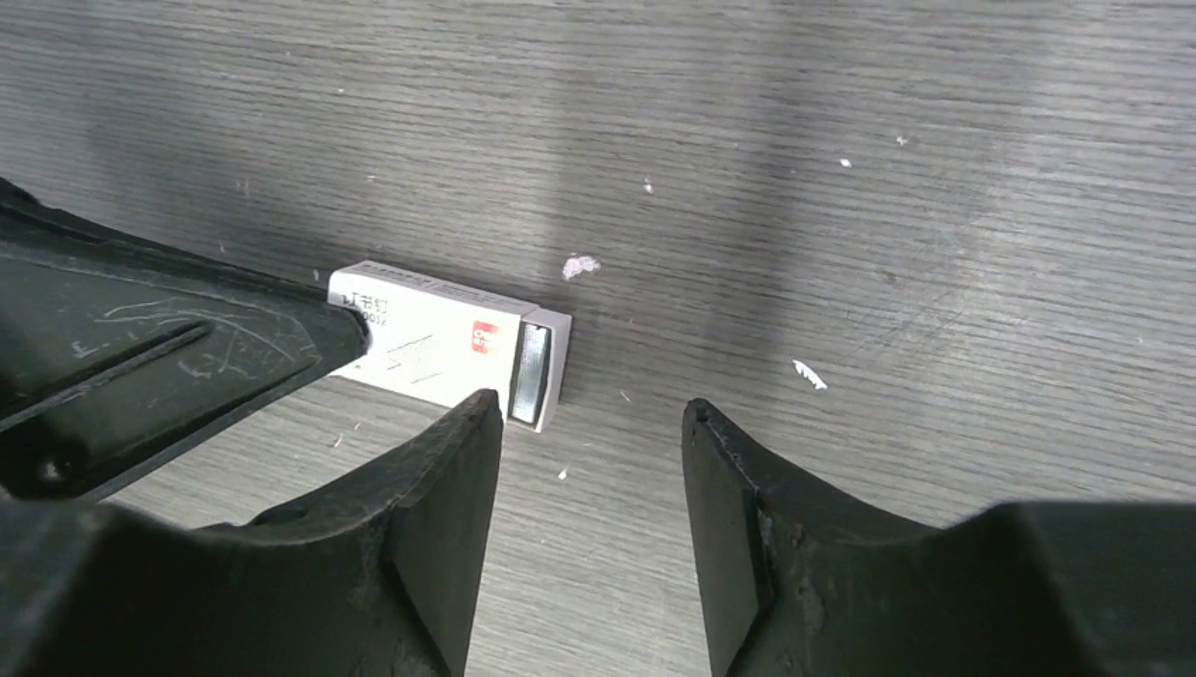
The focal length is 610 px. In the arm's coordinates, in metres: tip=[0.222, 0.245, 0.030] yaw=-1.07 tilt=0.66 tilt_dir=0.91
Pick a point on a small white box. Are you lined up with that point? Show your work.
Small white box: at (463, 339)
Spot straight below the gripper: (611, 383)
Error right in the image: about -0.034 m
Error up in the image: about 0.014 m
Image right, in the arm's axes = (cos(yaw), sin(yaw)) = (cos(-1.07), sin(-1.07)) = (0.480, -0.877)
Image up, in the arm's axes = (-sin(yaw), cos(yaw)) = (0.877, 0.480)
Move = error right * image right + error up * image up = -0.034 * (0.480, -0.877) + 0.014 * (0.877, 0.480) = (-0.004, 0.037) m
Target = tip + move = (0.222, 0.245) + (-0.004, 0.037) = (0.218, 0.282) m
Length of the move = sqrt((-0.004)^2 + 0.037^2) = 0.037 m
Lined up (within 0.02 m)? 0.037 >= 0.02, so no
